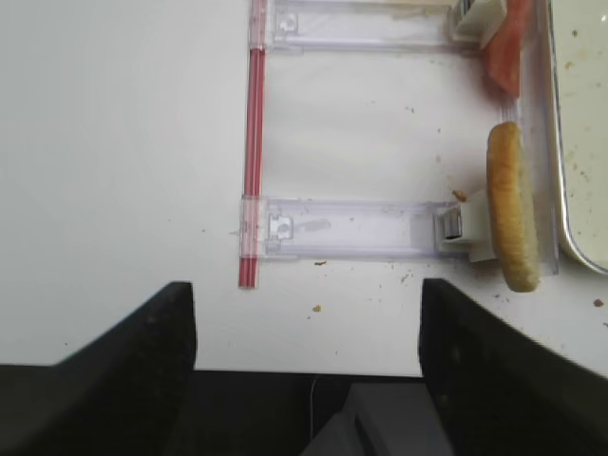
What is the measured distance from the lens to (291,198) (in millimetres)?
296

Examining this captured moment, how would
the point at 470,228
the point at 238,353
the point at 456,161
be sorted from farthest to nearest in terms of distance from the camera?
1. the point at 456,161
2. the point at 238,353
3. the point at 470,228

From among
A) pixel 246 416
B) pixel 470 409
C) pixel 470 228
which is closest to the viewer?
pixel 470 409

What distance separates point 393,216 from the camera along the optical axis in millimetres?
295

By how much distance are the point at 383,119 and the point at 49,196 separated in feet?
0.72

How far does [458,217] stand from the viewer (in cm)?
26.3

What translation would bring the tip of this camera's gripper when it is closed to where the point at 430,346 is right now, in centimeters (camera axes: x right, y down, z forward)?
(2.9, 0.5, -1.0)

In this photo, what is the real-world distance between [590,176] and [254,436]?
0.66 metres

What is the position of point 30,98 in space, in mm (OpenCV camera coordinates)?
(-179, -70, 306)

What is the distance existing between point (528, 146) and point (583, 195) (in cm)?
4.5

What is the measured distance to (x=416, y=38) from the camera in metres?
0.32

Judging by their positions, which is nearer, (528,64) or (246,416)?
(528,64)

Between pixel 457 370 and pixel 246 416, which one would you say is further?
pixel 246 416

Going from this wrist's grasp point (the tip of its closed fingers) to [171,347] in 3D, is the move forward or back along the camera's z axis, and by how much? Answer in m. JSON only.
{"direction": "back", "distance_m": 0.020}

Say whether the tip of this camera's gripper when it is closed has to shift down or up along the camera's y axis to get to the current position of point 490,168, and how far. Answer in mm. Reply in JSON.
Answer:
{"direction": "up", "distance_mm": 46}

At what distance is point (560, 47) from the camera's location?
0.32m

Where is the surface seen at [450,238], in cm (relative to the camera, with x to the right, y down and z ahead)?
(8.6, 2.0, 27.7)

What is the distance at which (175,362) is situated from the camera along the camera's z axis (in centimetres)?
10.4

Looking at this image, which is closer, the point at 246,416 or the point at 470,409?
the point at 470,409

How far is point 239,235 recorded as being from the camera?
0.29 metres

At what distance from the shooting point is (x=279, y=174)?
0.30 meters

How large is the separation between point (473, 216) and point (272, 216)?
11.9 cm

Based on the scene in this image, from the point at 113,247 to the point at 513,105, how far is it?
27.2 cm

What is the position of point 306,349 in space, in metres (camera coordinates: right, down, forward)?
(0.001, 0.086, 0.281)

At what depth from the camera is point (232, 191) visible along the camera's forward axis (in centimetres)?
29.7

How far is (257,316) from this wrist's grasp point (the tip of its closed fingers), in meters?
0.17

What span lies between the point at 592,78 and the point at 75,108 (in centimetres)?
34.1
